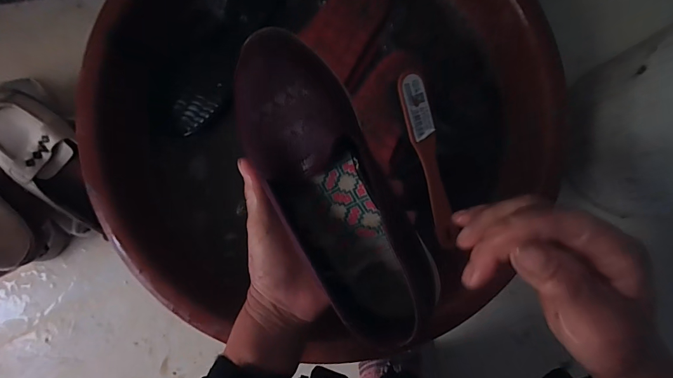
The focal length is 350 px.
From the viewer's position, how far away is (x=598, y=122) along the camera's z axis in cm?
45.4

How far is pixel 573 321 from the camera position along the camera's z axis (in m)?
0.176

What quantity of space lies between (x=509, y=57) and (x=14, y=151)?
593 millimetres

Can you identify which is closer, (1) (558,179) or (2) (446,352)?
(1) (558,179)

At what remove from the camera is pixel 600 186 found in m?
0.487

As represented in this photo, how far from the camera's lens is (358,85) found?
1.464 feet

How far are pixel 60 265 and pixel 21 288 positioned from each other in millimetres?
60

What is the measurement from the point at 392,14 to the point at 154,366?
0.592 meters

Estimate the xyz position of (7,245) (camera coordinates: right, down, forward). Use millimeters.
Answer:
(-368, 64, 397)

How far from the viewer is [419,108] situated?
0.412 m

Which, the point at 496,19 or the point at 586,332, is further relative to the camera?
the point at 496,19

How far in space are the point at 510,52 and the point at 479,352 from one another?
1.325 feet

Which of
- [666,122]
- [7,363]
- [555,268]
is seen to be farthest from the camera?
[7,363]

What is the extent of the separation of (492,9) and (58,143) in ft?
1.760

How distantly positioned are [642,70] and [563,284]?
37.1 centimetres

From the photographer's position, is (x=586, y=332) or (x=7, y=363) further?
(x=7, y=363)

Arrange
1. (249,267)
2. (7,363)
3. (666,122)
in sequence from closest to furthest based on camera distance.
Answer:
(249,267), (666,122), (7,363)

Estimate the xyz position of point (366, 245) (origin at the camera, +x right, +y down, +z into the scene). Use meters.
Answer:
(0.023, 0.043, 0.268)

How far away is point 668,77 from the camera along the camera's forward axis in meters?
0.355

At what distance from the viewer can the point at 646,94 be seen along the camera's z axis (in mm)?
381

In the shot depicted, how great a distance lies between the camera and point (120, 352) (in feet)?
1.702

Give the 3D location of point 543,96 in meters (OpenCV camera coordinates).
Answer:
(0.230, -0.103, 0.394)

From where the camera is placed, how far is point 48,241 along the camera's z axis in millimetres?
490
